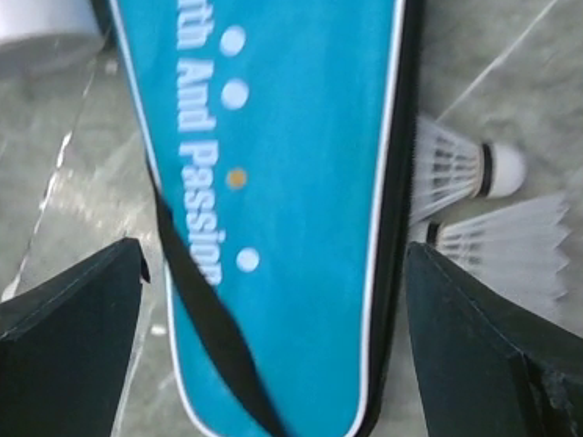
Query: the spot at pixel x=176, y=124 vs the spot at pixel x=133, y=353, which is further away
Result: the spot at pixel x=133, y=353
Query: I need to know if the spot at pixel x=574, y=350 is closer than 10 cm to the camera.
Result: yes
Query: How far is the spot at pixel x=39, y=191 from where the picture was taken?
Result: 33.4 cm
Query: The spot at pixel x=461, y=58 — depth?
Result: 29.9 cm
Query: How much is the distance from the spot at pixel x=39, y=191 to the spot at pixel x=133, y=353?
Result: 10.2 cm
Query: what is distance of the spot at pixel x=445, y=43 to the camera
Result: 29.9 cm
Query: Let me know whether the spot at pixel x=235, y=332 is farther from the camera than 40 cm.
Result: no
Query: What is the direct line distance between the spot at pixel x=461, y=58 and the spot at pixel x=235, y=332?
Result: 17.3 cm
